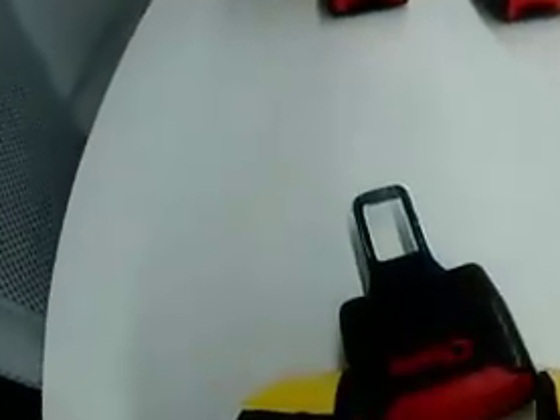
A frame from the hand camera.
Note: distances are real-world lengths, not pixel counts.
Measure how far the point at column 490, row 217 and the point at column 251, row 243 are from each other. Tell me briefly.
roughly 0.098 m
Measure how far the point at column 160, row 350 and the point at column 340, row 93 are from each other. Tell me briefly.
roughly 0.150 m
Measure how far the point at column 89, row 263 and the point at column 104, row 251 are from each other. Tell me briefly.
roughly 0.011 m
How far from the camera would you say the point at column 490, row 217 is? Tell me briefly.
Close to 0.150 m.
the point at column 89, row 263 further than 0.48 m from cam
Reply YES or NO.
NO
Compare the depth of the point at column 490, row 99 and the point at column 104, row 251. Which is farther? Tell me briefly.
I think the point at column 104, row 251.
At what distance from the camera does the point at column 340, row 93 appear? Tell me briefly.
That's 0.214 m.
